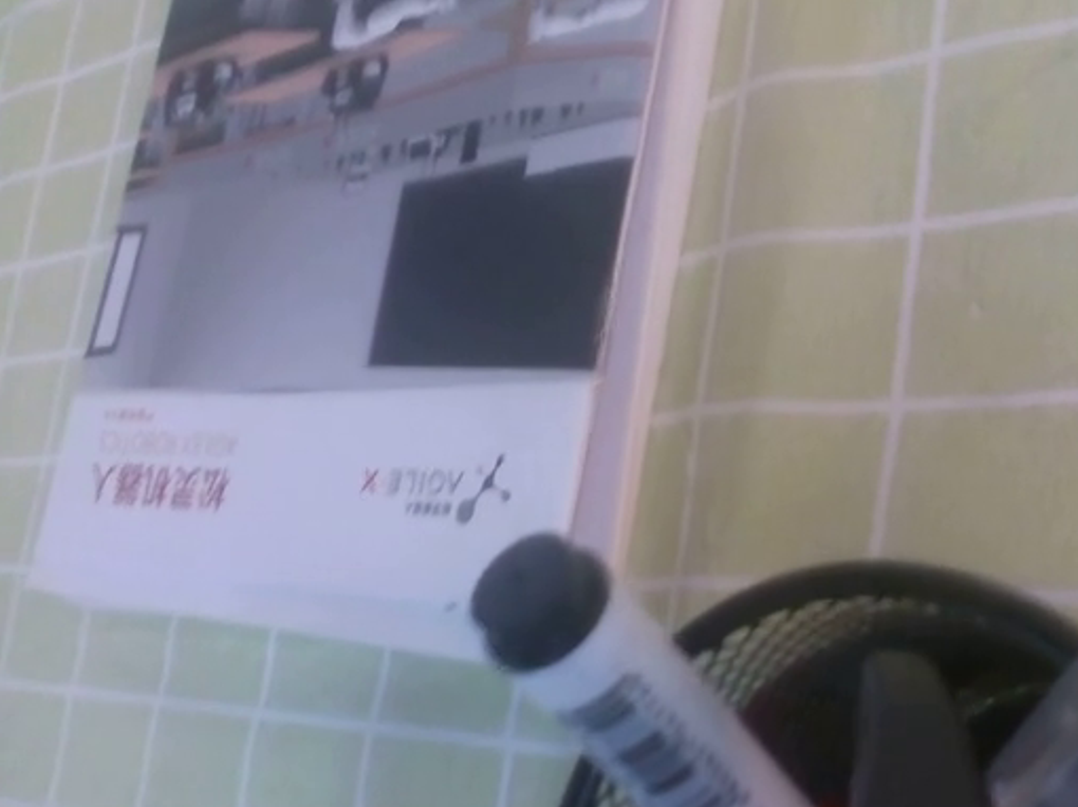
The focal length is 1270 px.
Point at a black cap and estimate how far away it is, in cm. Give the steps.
Position in the image: (540, 596)
Endpoints: (488, 650), (587, 551)
Apparent span = √((587 − 488)² + (650 − 551)²) = 140 px
Actual span ≈ 1.5 cm
Depth = focal length × actual span / apparent span = 1270 × 1.5 / 140 = 13.6 cm
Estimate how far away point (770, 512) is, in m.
0.281
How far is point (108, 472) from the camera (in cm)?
38.8
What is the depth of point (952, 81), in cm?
27.9
